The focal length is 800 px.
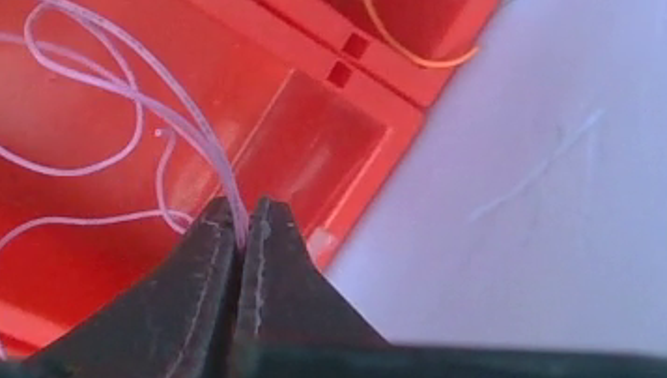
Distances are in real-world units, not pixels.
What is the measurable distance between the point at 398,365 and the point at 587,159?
7.19 inches

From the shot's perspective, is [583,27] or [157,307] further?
[583,27]

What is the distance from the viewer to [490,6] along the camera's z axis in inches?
9.93

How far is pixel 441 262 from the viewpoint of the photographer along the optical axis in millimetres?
229

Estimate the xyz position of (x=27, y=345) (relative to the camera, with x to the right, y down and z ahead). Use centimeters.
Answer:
(-8.9, 4.5, 22.8)

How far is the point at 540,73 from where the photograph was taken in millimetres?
231

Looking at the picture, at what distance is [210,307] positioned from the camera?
0.305 ft

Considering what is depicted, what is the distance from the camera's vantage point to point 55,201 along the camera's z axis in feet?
0.961

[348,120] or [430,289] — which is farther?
[348,120]

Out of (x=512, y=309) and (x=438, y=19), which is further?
(x=438, y=19)

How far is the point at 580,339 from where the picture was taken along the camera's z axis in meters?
0.186

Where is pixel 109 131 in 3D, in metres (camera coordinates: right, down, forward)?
(-0.084, -0.021, 0.292)

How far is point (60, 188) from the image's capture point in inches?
11.49

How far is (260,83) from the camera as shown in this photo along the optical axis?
0.312 m

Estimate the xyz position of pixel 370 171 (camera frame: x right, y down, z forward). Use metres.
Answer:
(0.011, -0.006, 0.255)

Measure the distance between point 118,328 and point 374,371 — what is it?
0.058 m

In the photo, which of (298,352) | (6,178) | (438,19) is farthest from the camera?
(6,178)

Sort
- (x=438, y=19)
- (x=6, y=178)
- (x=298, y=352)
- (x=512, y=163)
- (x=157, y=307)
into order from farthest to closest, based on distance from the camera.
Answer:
(x=6, y=178) > (x=438, y=19) > (x=512, y=163) > (x=157, y=307) > (x=298, y=352)

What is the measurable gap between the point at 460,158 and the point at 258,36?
0.230 ft

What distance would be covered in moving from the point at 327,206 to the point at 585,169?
0.084m

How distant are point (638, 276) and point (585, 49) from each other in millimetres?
69

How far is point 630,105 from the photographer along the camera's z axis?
20.2 cm

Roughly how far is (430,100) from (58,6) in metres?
0.130
